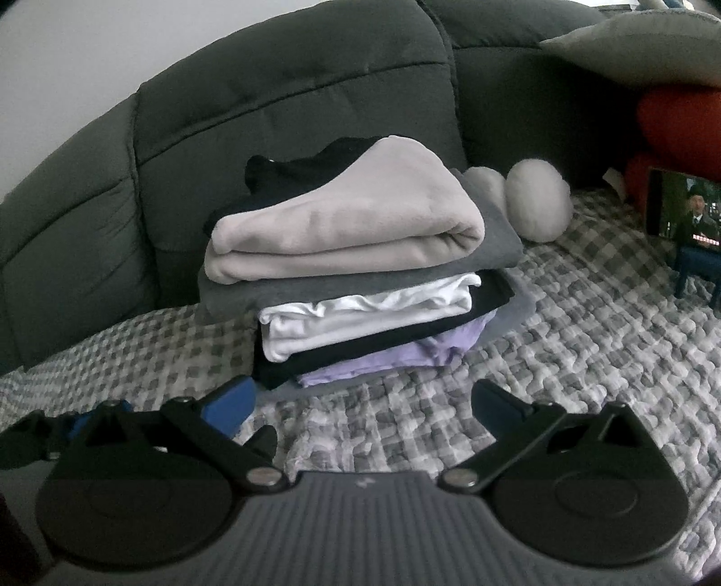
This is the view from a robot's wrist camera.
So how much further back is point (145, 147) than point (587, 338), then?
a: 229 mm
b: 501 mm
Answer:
a
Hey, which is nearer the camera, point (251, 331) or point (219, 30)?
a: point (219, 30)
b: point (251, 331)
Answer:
b
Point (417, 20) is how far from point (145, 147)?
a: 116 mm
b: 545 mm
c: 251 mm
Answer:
b
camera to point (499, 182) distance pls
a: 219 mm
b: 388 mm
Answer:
b
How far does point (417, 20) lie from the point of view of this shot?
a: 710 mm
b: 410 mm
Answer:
b
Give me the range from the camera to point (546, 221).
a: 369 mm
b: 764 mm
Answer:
a
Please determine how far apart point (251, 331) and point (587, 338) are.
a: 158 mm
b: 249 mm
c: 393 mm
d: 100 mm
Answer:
c
